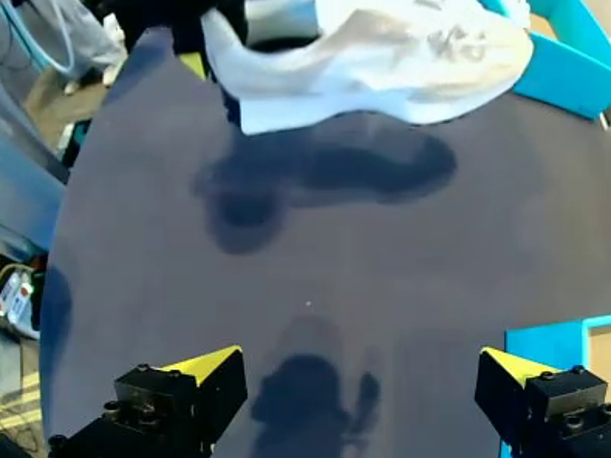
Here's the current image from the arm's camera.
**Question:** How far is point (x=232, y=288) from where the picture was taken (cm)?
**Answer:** approximately 36.4 cm

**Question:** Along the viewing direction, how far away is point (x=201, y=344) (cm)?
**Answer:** approximately 34.4 cm

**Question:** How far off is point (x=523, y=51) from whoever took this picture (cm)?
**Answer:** approximately 20.1 cm

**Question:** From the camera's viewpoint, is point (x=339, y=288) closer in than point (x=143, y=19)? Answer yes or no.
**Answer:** no

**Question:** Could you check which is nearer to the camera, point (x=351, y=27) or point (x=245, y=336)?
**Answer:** point (x=351, y=27)

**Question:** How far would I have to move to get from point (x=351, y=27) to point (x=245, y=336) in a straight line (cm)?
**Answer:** approximately 31.4 cm

